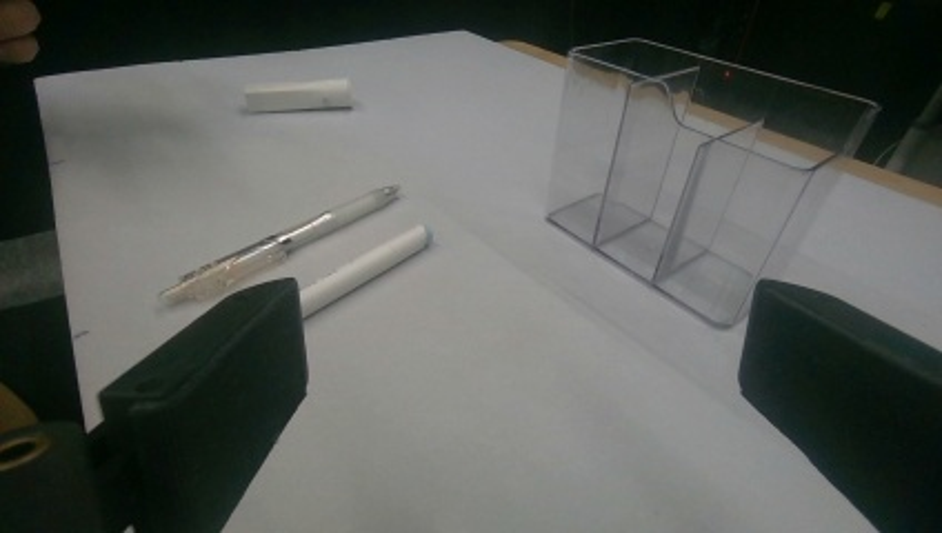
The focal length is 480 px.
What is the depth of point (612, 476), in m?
0.17
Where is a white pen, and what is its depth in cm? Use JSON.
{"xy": [205, 283], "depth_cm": 23.2}
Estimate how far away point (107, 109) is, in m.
0.41
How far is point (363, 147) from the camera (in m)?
0.38
